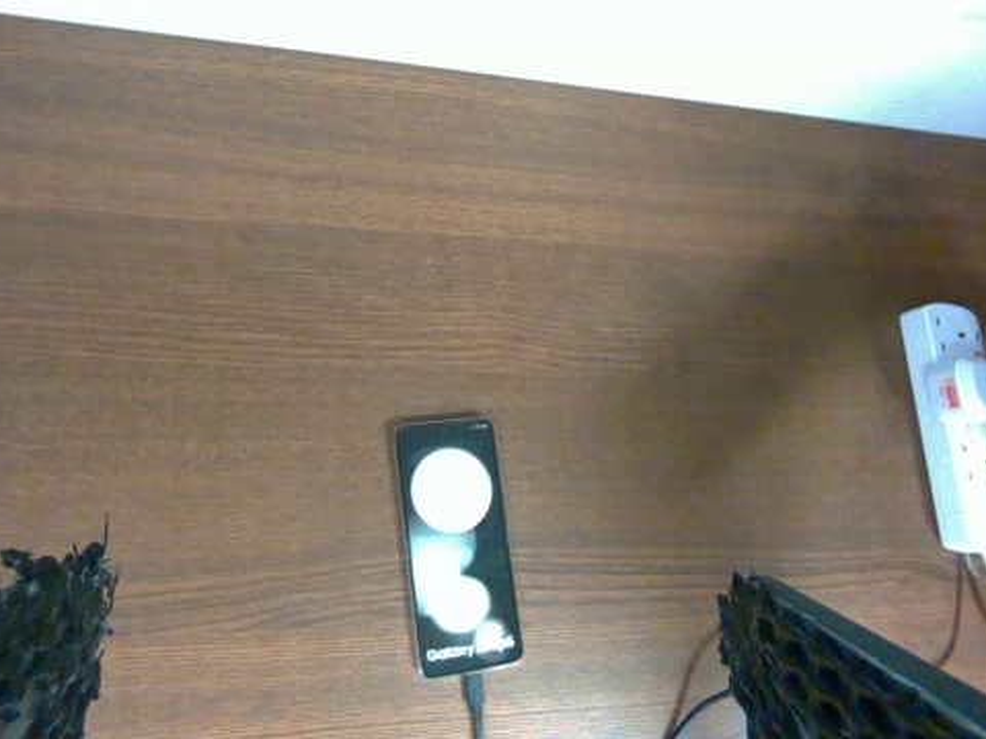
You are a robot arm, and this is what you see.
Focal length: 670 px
Suppose a toss meant for the socket hit the phone instead. Did it go wide to the left or right of the target, as seen by the camera?
1) right
2) left

2

Of the socket or the phone, which one would someone be wrong to call the one on the left in this photo?
1) the socket
2) the phone

1

